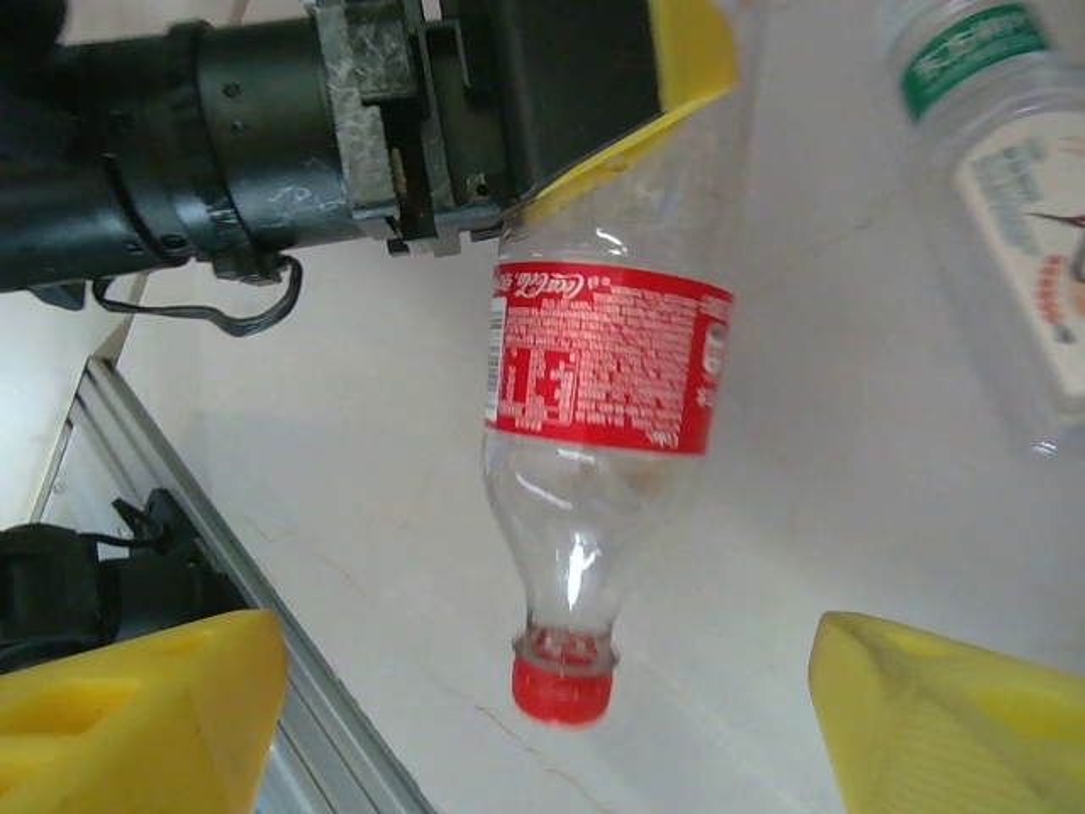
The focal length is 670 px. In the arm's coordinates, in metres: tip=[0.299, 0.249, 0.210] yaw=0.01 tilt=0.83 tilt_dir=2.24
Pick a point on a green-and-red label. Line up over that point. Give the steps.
Green-and-red label: pixel (1004, 33)
Spot straight below the gripper: (829, 564)
Gap right in the image ≈ 0.068 m
Gap up in the image ≈ 0.160 m
Image right, in the arm's axes = (cos(yaw), sin(yaw)) = (cos(0.01), sin(0.01)) = (1.000, 0.010)
Image up, in the arm's axes = (-sin(yaw), cos(yaw)) = (-0.010, 1.000)
Move = gap right * image right + gap up * image up = 0.068 * (1.000, 0.010) + 0.160 * (-0.010, 1.000) = (0.066, 0.161) m
New position = tip + move = (0.299, 0.249) + (0.066, 0.161) = (0.365, 0.410) m
Length of the move = sqrt(0.066^2 + 0.161^2) = 0.174 m
Already lined up (within 0.02 m)? 0.174 >= 0.02, so no
